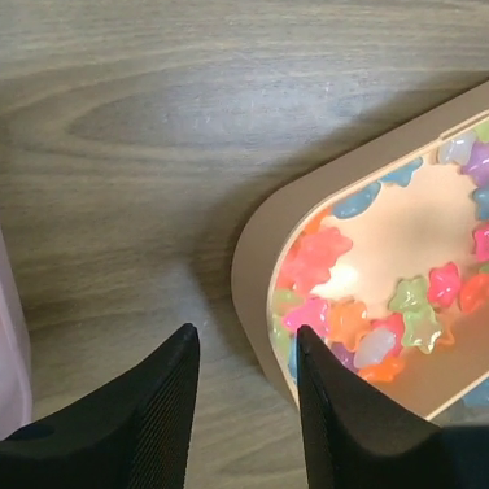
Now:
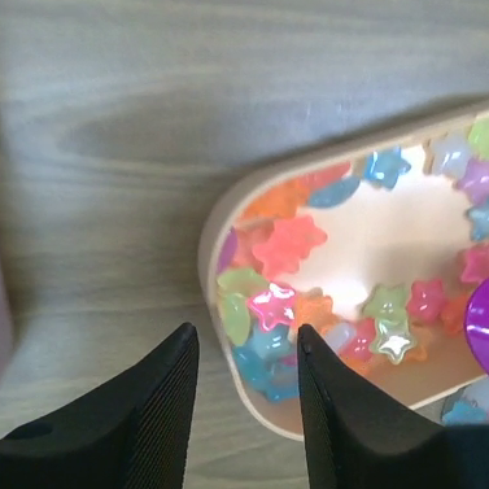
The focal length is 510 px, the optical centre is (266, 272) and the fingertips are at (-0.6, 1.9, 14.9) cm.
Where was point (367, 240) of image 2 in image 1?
[387, 237]
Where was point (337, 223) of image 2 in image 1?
[360, 228]
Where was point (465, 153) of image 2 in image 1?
[468, 140]
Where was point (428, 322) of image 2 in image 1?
[449, 306]
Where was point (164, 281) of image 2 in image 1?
[186, 276]
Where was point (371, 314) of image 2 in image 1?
[397, 309]
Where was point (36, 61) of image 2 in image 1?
[37, 35]
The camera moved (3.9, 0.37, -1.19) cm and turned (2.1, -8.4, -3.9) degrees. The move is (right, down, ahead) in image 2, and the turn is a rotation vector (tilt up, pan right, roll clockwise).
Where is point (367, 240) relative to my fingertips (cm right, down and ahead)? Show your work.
Same point in image 1: (387, 237)
Lens distortion: small
Without the rotation = (387, 237) rotated by (-2.1, 8.4, 3.9) degrees = (471, 266)
Shift in x = 471 − 367 = 104 px
Pixels from centre = 471 − 266 = 205 px
Depth = (focal length × move right − pixels from centre × move ahead) / shift = (510 × 3.9 − 205 × (-1.19)) / 104 = (1989 − (-243.95)) / 104 = 2232.95 / 104 = 21.5 cm
Right of the camera = (x − centre x) × depth / focal length = (367 − 266) × 21.5 / 510 = 4.3 cm
Down from the camera = (y − centre y) × depth / focal length = (240 − 272) × 21.5 / 510 = -1.3 cm
Offset = (right, down, depth) − fingertips = (4.3, -1.3, 21.5) − (-0.6, 1.9, 14.9) = (4.9, -3.2, 6.6) cm
Is that point where the fingertips would close? no
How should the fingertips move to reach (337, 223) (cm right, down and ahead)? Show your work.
Same point in image 1: (360, 228)
Lens distortion: small
Without the rotation = (360, 228) rotated by (-2.1, 8.4, 3.9) degrees = (442, 255)
Shift in x = 442 − 337 = 105 px
Pixels from centre = 442 − 266 = 176 px
Depth = (focal length × move right − pixels from centre × move ahead) / shift = (510 × 3.9 − 176 × (-1.19)) / 105 = (1989 − (-209.44)) / 105 = 2198.44 / 105 = 20.9 cm
Right of the camera = (x − centre x) × depth / focal length = (337 − 266) × 20.9 / 510 = 2.9 cm
Down from the camera = (y − centre y) × depth / focal length = (223 − 272) × 20.9 / 510 = -2.0 cm
Offset = (right, down, depth) − fingertips = (2.9, -2.0, 20.9) − (-0.6, 1.9, 14.9) = (3.5, -3.9, 6.0) cm
Is that point where the fingertips would close? no
